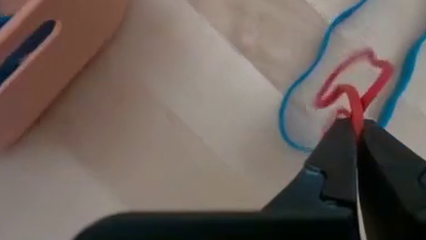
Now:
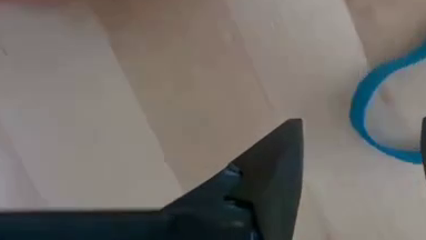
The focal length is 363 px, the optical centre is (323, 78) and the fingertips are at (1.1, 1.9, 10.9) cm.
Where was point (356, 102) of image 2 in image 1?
[281, 123]
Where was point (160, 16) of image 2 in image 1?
[107, 124]
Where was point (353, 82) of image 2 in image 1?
[274, 111]
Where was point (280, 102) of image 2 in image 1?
[220, 149]
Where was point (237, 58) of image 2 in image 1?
[177, 130]
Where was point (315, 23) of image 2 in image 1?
[226, 80]
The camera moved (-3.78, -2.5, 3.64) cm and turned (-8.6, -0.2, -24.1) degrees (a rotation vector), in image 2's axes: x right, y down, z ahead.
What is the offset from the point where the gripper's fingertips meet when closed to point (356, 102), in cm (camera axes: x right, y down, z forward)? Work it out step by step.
In image 1: (281, 123)
Lens distortion: small
Without the rotation = (281, 123) rotated by (8.6, 0.2, 24.1) degrees = (279, 49)
Parallax in x = 279 - 356 = -77 px
Pixels from centre = 279 - 323 = -44 px
Depth = (focal length * move right - pixels from centre * move ahead) / parallax = (363 * (-3.78) - (-44) * 3.64) / (-77) = (-1372.14 - (-160.16)) / (-77) = -1211.98 / (-77) = 15.7 cm
Right of the camera = (x - centre x) * depth / focal length = (356 - 323) * 15.7 / 363 = 1.4 cm
Down from the camera = (y - centre y) * depth / focal length = (102 - 78) * 15.7 / 363 = 1.0 cm
From the fingertips = (right, down, depth) - fingertips = (1.4, 1.0, 15.7) - (1.1, 1.9, 10.9) = (0.3, -0.9, 4.8) cm
Between the fingers? no
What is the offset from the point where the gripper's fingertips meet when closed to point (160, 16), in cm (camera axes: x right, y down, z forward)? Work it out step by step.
In image 1: (107, 124)
Lens distortion: small
Without the rotation = (107, 124) rotated by (8.6, 0.2, 24.1) degrees = (118, -22)
Parallax in x = 118 - 160 = -42 px
Pixels from centre = 118 - 323 = -205 px
Depth = (focal length * move right - pixels from centre * move ahead) / parallax = (363 * (-3.78) - (-205) * 3.64) / (-42) = (-1372.14 - (-746.2)) / (-42) = -625.94 / (-42) = 14.9 cm
Right of the camera = (x - centre x) * depth / focal length = (160 - 323) * 14.9 / 363 = -6.7 cm
Down from the camera = (y - centre y) * depth / focal length = (16 - 78) * 14.9 / 363 = -2.5 cm
From the fingertips = (right, down, depth) - fingertips = (-6.7, -2.5, 14.9) - (1.1, 1.9, 10.9) = (-7.8, -4.4, 4.0) cm
Between the fingers? no
